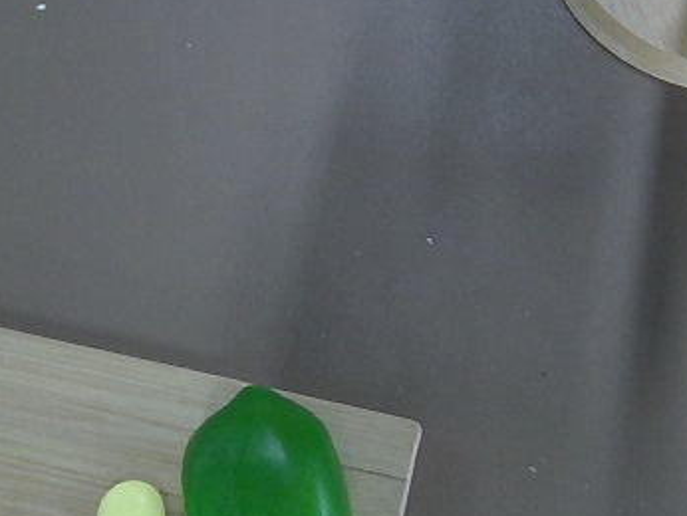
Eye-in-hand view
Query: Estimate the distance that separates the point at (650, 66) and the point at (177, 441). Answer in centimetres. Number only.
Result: 22.8
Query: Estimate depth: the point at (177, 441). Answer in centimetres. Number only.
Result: 31.6
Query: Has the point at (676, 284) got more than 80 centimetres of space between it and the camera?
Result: nope
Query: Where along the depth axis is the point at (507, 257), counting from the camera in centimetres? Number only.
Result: 34.3
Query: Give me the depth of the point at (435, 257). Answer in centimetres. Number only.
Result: 34.5
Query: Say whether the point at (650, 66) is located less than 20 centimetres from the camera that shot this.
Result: nope
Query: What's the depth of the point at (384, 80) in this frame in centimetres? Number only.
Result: 36.4
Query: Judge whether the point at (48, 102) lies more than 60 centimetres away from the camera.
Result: nope
